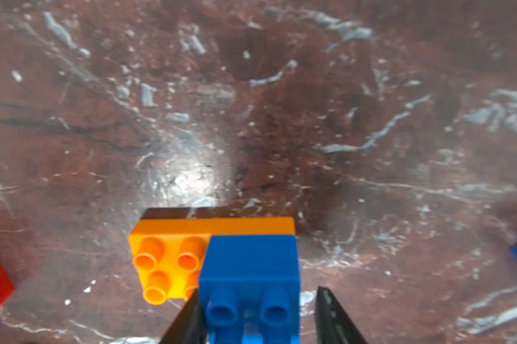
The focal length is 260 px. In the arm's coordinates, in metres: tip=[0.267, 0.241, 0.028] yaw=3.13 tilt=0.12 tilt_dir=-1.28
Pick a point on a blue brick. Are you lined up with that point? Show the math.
Blue brick: pixel (249, 273)
Where the gripper would land: (262, 300)
Error right in the picture ≈ -0.004 m
Error up in the picture ≈ 0.019 m
Picture right, in the arm's axes = (cos(yaw), sin(yaw)) = (cos(3.13), sin(3.13)) = (-1.000, 0.012)
Picture up, in the arm's axes = (-sin(yaw), cos(yaw)) = (-0.012, -1.000)
Move = error right × picture right + error up × picture up = -0.004 × (-1.000, 0.012) + 0.019 × (-0.012, -1.000) = (0.004, -0.019) m
New position = tip + move = (0.267, 0.241) + (0.004, -0.019) = (0.271, 0.222) m
Distance to move = √(0.004² + (-0.019)²) = 0.019 m
Lined up (within 0.02 m)? 0.019 < 0.02, so yes
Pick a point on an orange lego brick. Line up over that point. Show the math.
Orange lego brick: pixel (168, 243)
Where the gripper would land: (262, 300)
Error right in the picture ≈ -0.036 m
Error up in the picture ≈ 0.016 m
Picture right, in the arm's axes = (cos(yaw), sin(yaw)) = (cos(3.13), sin(3.13)) = (-1.000, 0.012)
Picture up, in the arm's axes = (-sin(yaw), cos(yaw)) = (-0.012, -1.000)
Move = error right × picture right + error up × picture up = -0.036 × (-1.000, 0.012) + 0.016 × (-0.012, -1.000) = (0.036, -0.016) m
New position = tip + move = (0.267, 0.241) + (0.036, -0.016) = (0.303, 0.225) m
Distance to move = √(0.036² + (-0.016)²) = 0.039 m
Already lined up (within 0.02 m)? 0.039 ≥ 0.02, so no
